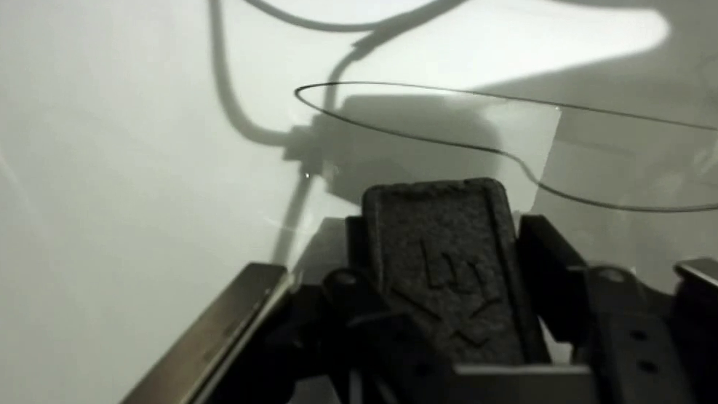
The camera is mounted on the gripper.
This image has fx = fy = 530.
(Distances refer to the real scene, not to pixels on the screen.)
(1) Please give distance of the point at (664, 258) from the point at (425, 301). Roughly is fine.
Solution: It comes to 5 inches.
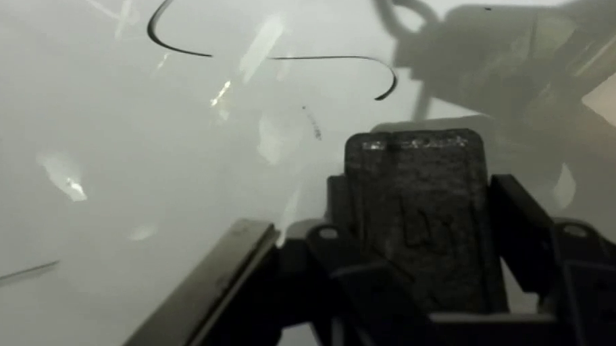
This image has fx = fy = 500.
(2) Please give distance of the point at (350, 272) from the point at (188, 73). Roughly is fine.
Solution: It comes to 6 inches.
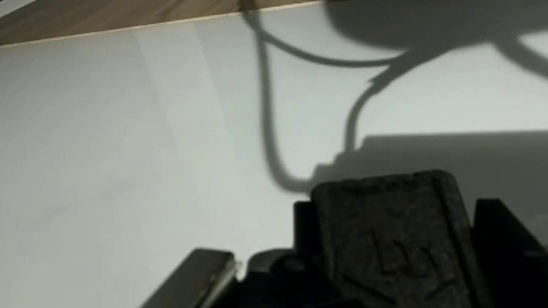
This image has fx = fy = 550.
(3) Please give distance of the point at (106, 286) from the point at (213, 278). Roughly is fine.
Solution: It comes to 6 inches.
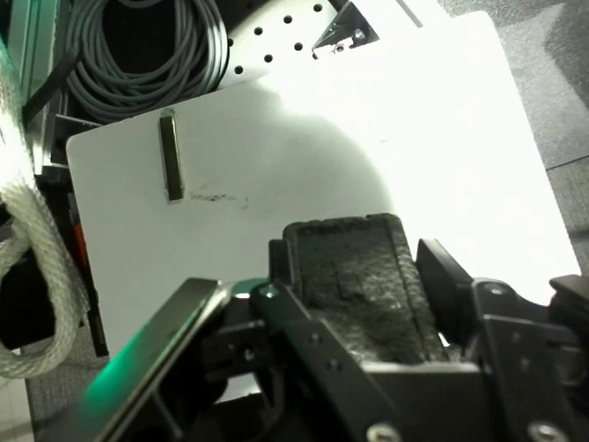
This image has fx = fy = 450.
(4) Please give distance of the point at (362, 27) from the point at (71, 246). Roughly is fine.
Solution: It comes to 11 inches.
